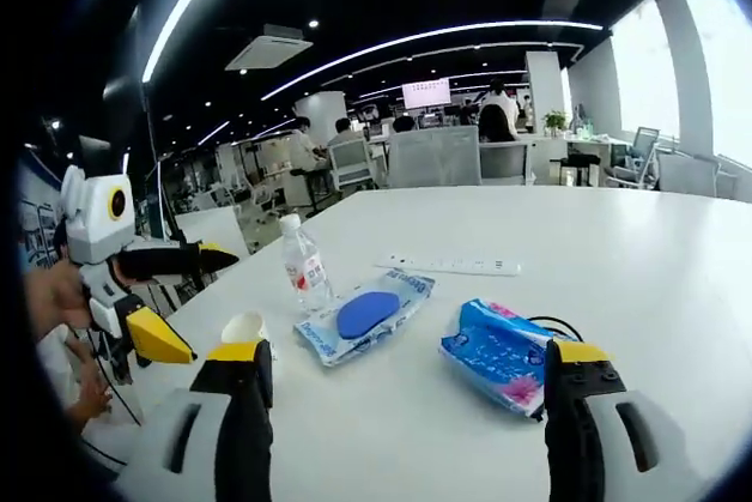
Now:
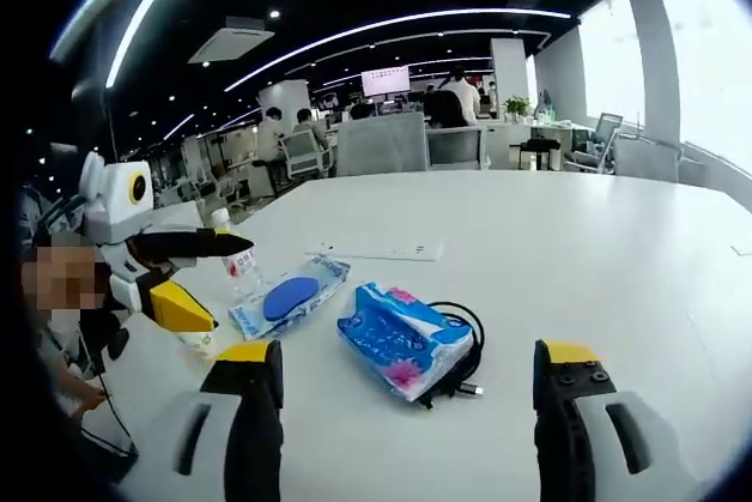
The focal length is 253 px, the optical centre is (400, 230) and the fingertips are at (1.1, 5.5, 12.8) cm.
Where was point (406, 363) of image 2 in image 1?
[525, 379]
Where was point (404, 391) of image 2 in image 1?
[523, 406]
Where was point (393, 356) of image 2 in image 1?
[511, 373]
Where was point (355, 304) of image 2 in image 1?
[459, 322]
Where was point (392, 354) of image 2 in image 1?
[509, 370]
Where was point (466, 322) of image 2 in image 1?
[567, 335]
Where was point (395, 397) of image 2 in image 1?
[511, 413]
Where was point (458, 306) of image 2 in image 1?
[555, 320]
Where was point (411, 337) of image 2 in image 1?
[528, 352]
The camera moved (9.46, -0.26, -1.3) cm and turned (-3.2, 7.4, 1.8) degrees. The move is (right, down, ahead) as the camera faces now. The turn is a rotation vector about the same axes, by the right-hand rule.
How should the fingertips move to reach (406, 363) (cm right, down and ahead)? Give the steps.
Same point in image 1: (525, 379)
Lens distortion: too large to triangulate
Estimated depth ≈ 23.1 cm
Right of the camera ≈ 0.6 cm
Down from the camera ≈ 13.5 cm
From the fingertips = (right, down, depth) − fingertips = (0.6, 13.5, 23.1) − (1.1, 5.5, 12.8) = (-0.5, 8.0, 10.3) cm
Between the fingers? no
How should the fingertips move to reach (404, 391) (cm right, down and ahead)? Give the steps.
Same point in image 1: (523, 406)
Lens distortion: too large to triangulate
Estimated depth ≈ 21.3 cm
Right of the camera ≈ 0.3 cm
Down from the camera ≈ 15.8 cm
From the fingertips = (right, down, depth) − fingertips = (0.3, 15.8, 21.3) − (1.1, 5.5, 12.8) = (-0.8, 10.3, 8.5) cm
Between the fingers? no
